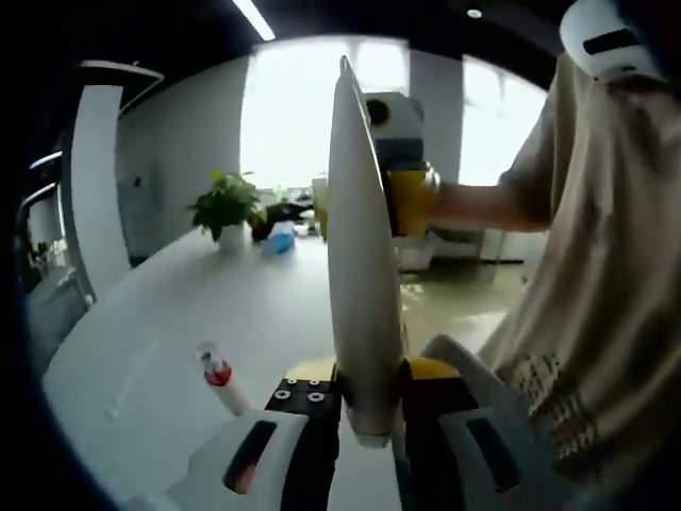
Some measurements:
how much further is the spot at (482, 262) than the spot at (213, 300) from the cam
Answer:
Just about 193.3cm.
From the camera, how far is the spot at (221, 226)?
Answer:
About 78.7cm.
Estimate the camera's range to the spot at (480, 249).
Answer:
About 240.6cm.
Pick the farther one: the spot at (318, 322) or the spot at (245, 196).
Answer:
That's the spot at (245, 196).
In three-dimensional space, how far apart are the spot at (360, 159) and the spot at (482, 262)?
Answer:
It's about 283.2cm.
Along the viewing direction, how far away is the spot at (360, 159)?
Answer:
Roughly 7.5cm.
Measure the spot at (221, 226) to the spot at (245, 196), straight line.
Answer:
Just about 16.1cm.
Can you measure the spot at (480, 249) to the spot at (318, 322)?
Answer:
Just about 241.7cm.
